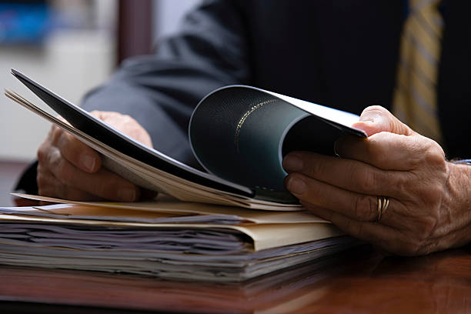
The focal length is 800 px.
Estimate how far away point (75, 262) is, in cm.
58.2
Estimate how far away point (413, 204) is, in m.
0.63
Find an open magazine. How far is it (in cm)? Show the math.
Pixel: (215, 140)
Edges: (5, 94), (362, 134)
Apparent size = √((362 - 5)² + (134 - 94)²) = 359 px
Physical size ≈ 28.0 cm
Distance from the camera = focal length · physical size / apparent size = 800 · 28.0 / 359 = 62.4 cm
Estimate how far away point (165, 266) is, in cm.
56.1
